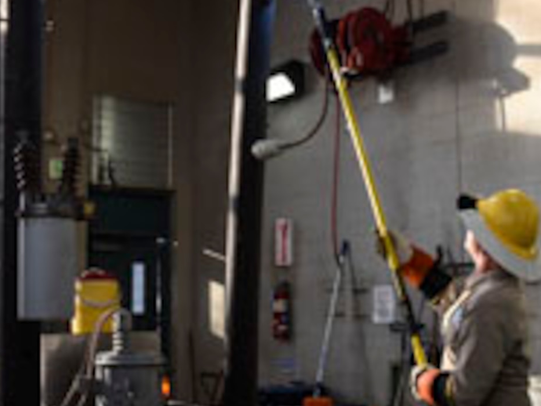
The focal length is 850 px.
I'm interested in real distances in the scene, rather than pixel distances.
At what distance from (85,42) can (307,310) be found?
3499 millimetres

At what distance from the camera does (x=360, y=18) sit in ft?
20.9

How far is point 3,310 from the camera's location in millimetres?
3243

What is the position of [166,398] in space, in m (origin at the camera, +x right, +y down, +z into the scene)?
(-0.49, 0.92, 3.97)

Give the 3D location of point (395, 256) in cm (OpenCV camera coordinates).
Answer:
(51, 22, 342)

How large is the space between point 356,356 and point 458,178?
166cm

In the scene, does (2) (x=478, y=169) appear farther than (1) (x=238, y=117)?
Yes

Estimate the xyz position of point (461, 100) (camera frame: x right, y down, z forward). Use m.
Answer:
(1.37, -0.74, 6.09)

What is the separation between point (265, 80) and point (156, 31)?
5238mm

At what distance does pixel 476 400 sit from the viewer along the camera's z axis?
292 centimetres

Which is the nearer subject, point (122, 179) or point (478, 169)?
point (478, 169)

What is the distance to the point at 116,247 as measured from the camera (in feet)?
27.6

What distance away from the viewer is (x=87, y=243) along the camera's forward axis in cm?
813

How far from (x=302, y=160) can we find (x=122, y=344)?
169 inches

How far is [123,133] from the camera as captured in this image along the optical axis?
8.53 m

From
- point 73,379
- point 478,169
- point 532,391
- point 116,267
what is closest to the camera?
point 73,379

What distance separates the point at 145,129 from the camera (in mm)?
8715

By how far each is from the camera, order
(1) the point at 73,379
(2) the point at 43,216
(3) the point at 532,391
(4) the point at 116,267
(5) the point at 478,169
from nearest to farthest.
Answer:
(2) the point at 43,216 → (1) the point at 73,379 → (3) the point at 532,391 → (5) the point at 478,169 → (4) the point at 116,267

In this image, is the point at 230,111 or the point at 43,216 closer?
the point at 43,216

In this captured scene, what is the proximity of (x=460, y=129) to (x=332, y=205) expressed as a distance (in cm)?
141

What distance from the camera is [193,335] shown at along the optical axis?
863 cm

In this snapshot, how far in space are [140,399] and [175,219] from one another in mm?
5566

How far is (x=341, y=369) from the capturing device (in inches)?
268
